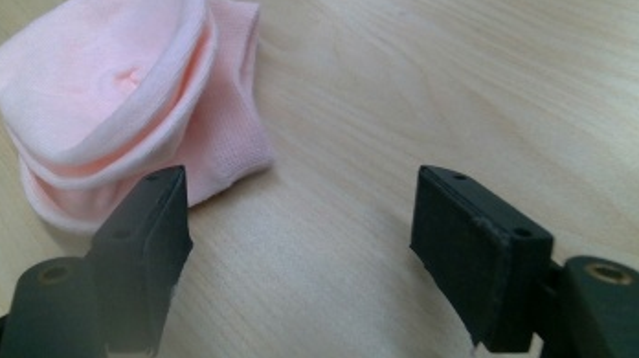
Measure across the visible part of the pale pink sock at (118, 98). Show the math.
Physical size ≈ 8.3 cm
Edges: (12, 135), (253, 52)
Size in the image = sqrt((253 - 12)^2 + (135 - 52)^2) = 255 px
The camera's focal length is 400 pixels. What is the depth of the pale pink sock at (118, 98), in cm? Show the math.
Distance from the camera = focal length * physical size / size in the image = 400 * 8.3 / 255 = 13.0 cm
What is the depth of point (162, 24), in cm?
13.8
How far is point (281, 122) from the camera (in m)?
0.14
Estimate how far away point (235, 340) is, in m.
0.10
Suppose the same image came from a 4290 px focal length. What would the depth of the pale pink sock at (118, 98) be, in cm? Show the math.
Distance from the camera = focal length * physical size / size in the image = 4290 * 8.3 / 255 = 139.6 cm
